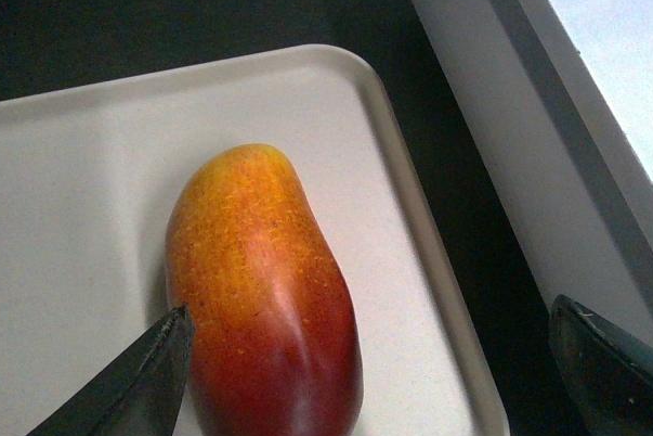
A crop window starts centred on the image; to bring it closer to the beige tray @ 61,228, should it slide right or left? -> left
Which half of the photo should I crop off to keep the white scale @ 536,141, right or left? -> left
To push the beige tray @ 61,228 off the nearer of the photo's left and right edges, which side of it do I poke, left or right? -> right
